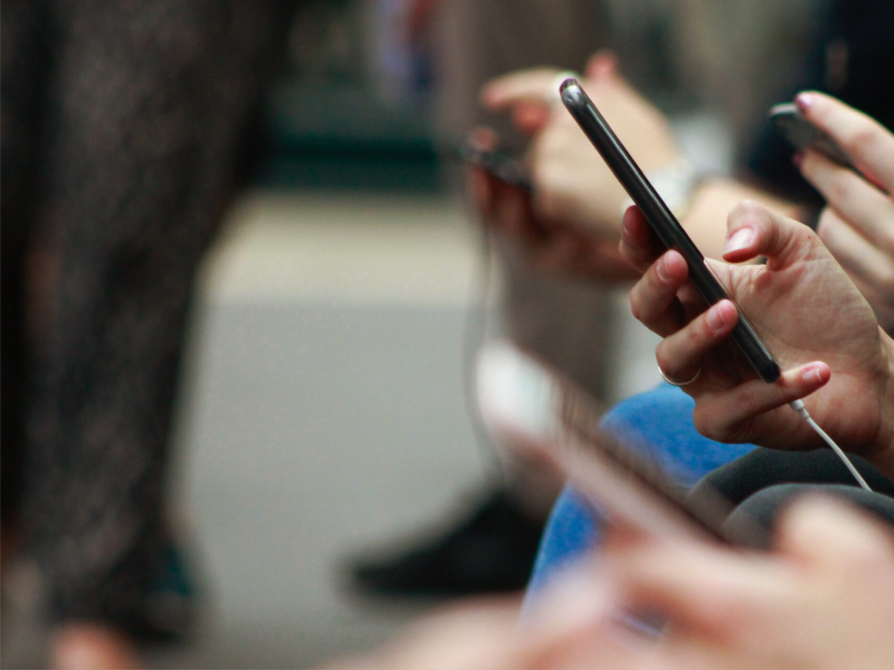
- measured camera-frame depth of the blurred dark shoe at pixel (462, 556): 81.5in
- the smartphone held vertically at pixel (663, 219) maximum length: 5.5in
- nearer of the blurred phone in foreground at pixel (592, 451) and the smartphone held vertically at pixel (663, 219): the blurred phone in foreground
